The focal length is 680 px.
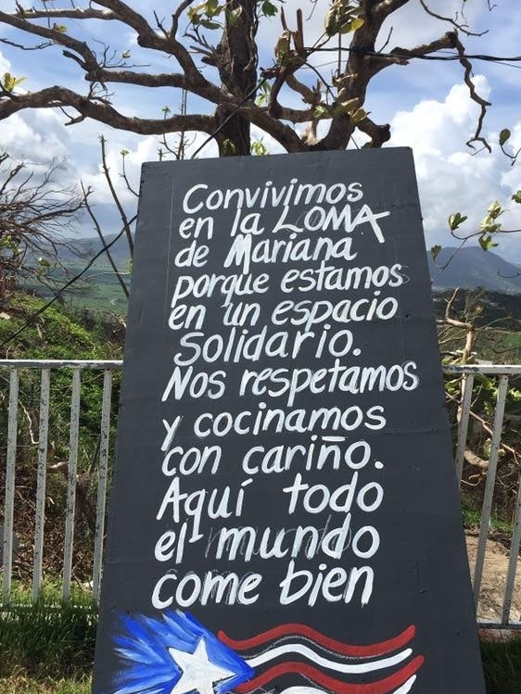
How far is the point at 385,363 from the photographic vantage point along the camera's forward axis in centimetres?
286

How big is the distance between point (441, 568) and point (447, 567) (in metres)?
0.02

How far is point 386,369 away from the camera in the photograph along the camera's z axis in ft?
9.34

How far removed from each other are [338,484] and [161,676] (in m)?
0.98

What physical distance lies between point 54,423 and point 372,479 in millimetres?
5664

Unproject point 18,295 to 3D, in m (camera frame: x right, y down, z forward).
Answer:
(-4.14, -0.88, 11.69)

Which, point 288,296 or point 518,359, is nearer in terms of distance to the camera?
point 288,296

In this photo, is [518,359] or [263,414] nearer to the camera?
[263,414]

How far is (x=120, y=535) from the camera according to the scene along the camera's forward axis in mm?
2692

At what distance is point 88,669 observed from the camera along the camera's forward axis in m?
3.08

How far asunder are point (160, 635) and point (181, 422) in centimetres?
83

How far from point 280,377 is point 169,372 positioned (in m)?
0.48

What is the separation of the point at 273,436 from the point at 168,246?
1008 millimetres

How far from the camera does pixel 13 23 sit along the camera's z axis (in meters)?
4.95

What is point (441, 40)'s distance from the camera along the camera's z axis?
199 inches

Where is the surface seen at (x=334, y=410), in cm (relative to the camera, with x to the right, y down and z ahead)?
(31, 26, 281)

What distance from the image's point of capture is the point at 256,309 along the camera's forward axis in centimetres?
298

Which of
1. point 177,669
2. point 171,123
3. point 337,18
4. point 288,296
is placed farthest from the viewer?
point 171,123

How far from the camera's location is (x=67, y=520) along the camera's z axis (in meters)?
3.26

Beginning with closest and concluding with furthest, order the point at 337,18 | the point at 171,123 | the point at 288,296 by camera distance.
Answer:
the point at 288,296, the point at 337,18, the point at 171,123

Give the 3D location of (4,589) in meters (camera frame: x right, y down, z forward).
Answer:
(-1.26, 1.20, 3.32)

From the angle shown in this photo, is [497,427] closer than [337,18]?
Yes

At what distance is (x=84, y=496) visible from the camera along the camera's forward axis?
638 cm
